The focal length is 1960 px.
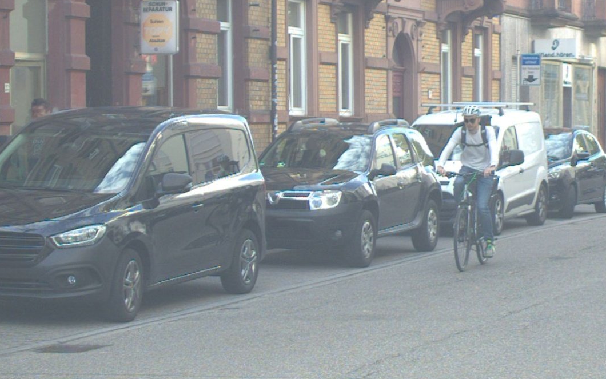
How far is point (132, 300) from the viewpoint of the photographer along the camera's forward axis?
16.6m

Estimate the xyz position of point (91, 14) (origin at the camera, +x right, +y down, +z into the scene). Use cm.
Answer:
(-279, -230, 2593)

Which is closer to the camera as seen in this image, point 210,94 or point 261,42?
point 210,94

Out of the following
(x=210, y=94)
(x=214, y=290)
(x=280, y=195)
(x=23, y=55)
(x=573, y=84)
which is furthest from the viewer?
(x=573, y=84)

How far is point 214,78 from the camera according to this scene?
29563 mm

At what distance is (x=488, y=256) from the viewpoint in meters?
22.0

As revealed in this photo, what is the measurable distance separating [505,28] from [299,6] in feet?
43.1

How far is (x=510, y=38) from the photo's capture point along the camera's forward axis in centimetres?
4557

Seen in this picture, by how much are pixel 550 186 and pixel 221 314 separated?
1312 cm

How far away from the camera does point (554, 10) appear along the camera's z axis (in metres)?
48.6

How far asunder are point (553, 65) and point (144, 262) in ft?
101

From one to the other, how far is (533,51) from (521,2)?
1318 millimetres

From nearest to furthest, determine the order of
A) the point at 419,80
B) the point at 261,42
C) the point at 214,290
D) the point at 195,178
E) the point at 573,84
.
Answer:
the point at 195,178 → the point at 214,290 → the point at 261,42 → the point at 419,80 → the point at 573,84

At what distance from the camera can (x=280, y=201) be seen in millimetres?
22131

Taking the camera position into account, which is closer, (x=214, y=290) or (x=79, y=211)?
(x=79, y=211)

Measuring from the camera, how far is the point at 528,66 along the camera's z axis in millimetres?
46872

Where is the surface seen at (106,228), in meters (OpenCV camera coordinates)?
(-1.64, 0.33, 16.35)

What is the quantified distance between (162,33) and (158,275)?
10.9 meters

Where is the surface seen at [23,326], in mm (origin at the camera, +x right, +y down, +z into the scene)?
(-2334, 1131, 16376)

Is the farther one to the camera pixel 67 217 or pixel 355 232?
pixel 355 232

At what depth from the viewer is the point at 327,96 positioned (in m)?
34.7

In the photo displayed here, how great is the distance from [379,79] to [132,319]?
68.4 feet

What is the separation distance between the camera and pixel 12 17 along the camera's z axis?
24012mm
